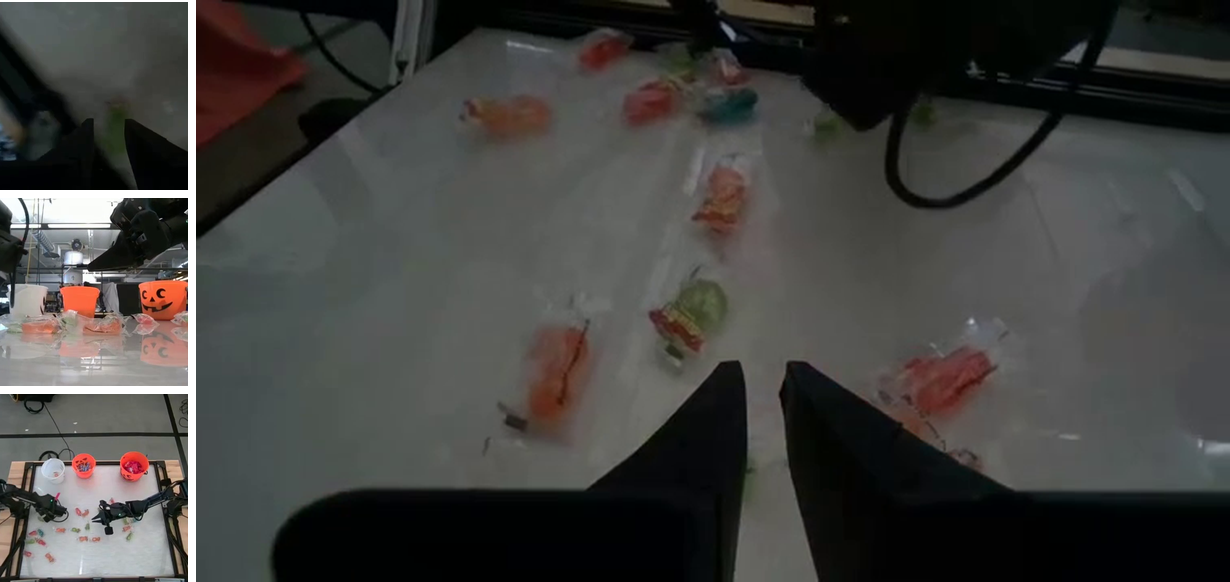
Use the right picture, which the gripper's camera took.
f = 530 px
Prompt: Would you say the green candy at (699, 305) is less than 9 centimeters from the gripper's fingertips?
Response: no

